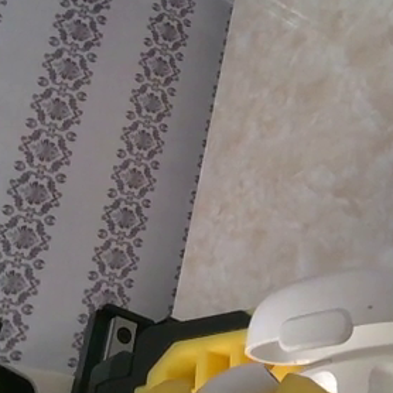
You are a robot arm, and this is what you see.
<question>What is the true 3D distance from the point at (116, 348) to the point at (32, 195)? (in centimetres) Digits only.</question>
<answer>59.0</answer>
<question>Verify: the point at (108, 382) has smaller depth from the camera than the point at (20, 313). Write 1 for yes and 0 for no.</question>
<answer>1</answer>
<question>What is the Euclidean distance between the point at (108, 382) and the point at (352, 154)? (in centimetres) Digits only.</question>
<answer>43.8</answer>
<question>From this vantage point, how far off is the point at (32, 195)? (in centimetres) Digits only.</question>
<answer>74.9</answer>
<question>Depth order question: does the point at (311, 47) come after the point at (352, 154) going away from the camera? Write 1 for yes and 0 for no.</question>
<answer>1</answer>
